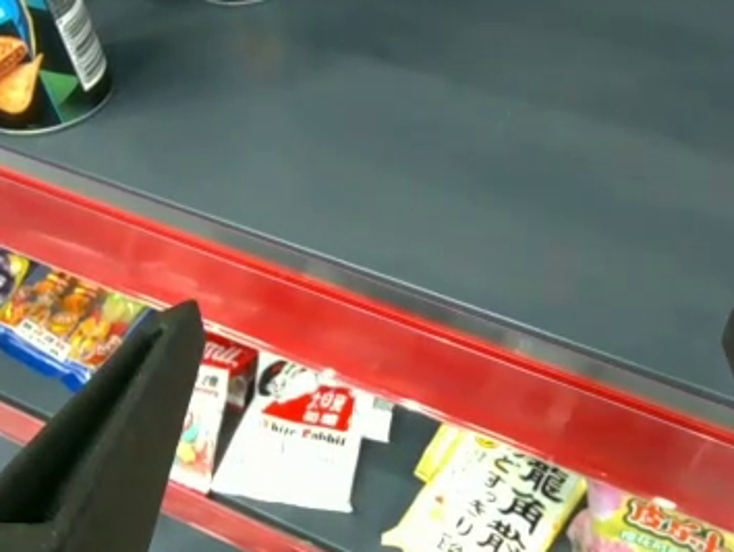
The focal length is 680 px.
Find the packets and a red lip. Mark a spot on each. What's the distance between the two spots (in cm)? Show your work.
Packets: at (307, 432), depth ≈ 65.8 cm
Red lip: at (411, 339), depth ≈ 26.4 cm
Offset in the image plane ≈ 12.9 cm
Depth offset = 65.8 - 26.4 = 39.4 cm
Distance = √(offset in the image plane² + depth offset²) = √(12.9² + 39.4²) = 41.5 cm
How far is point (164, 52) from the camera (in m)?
0.362
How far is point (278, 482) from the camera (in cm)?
65.1
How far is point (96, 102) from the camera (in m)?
0.322
